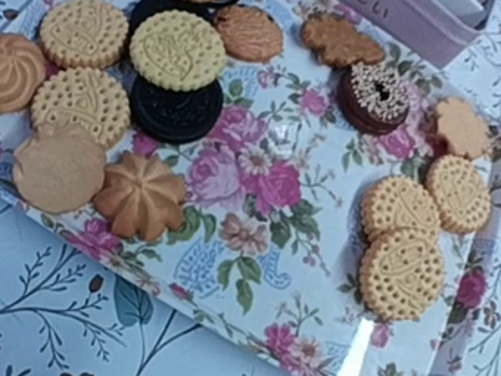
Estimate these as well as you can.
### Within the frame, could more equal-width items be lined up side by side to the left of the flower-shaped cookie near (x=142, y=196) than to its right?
No.

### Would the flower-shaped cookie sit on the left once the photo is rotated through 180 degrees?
No.

